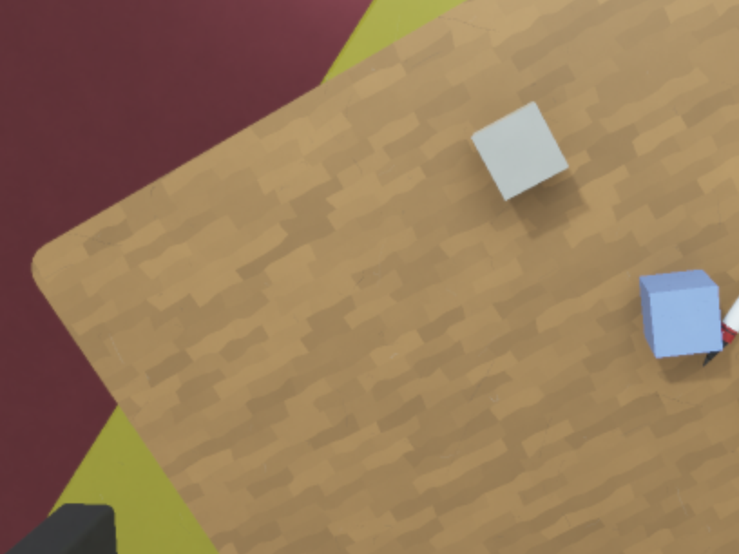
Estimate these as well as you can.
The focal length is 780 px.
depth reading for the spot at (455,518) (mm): 427
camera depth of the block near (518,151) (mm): 341
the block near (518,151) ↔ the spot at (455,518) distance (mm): 206
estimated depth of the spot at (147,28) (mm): 1333
